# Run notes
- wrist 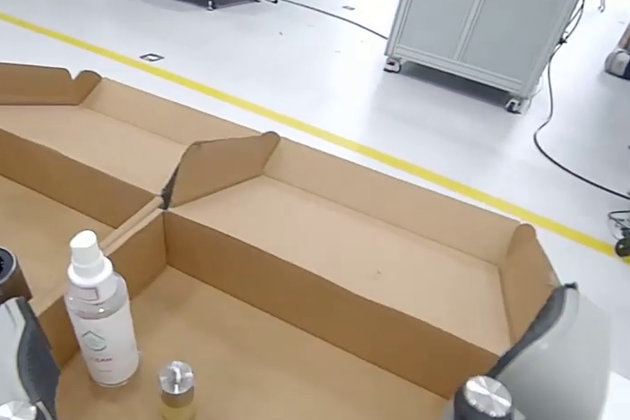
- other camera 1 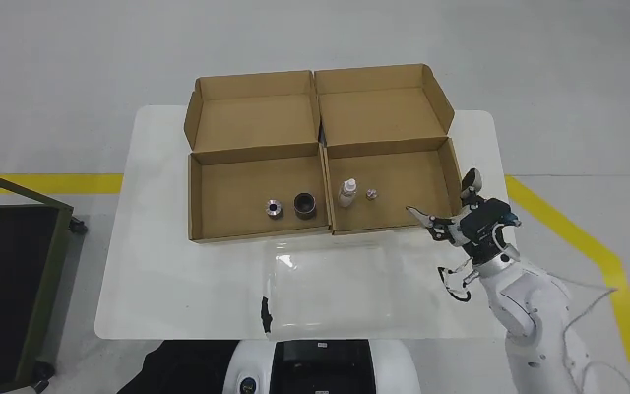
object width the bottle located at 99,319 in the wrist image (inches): 1.5
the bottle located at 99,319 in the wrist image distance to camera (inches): 10.9
